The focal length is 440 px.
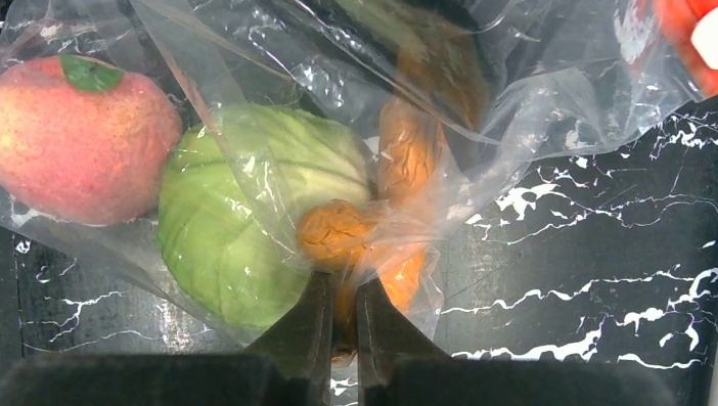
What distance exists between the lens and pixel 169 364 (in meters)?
0.03

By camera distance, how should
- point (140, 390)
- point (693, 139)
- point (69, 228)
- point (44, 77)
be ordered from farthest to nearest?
1. point (693, 139)
2. point (69, 228)
3. point (44, 77)
4. point (140, 390)

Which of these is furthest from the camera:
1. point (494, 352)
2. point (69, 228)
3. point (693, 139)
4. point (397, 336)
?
point (693, 139)

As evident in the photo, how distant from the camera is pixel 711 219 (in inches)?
11.51

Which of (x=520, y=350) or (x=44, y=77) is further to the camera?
(x=520, y=350)

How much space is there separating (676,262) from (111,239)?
13.28 inches

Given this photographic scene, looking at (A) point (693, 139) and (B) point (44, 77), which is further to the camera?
(A) point (693, 139)

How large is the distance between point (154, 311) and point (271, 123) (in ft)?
0.45

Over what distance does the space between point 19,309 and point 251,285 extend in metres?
0.15

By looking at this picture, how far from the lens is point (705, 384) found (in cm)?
29.0

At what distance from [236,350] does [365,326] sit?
168 mm

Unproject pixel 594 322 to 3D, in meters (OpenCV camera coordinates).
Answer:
(0.148, 0.075, 0.276)

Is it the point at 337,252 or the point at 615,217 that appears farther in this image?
the point at 615,217

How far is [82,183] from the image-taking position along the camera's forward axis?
17.6cm

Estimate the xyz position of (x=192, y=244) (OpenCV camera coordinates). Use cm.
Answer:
(-5.9, 1.5, 15.5)

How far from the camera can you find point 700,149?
0.29 metres

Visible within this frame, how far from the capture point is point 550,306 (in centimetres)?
27.1

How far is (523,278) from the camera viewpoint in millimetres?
268

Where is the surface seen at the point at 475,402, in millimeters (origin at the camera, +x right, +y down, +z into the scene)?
(8, 14, 32)

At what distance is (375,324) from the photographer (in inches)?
3.69

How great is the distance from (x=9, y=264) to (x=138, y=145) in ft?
0.36

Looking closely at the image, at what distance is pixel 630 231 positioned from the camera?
0.923ft

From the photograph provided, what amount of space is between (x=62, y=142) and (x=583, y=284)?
286mm
